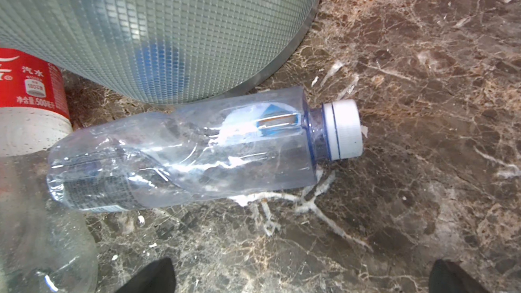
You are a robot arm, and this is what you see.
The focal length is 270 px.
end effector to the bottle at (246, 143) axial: 5.7 centimeters
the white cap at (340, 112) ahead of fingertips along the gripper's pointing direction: 6.8 centimeters
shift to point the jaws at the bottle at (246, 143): left: 2.6 centimeters, then up: 1.7 centimeters
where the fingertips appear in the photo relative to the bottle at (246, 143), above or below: below
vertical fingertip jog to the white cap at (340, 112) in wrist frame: up: 2.8 centimeters
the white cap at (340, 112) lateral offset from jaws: right: 2.4 centimeters
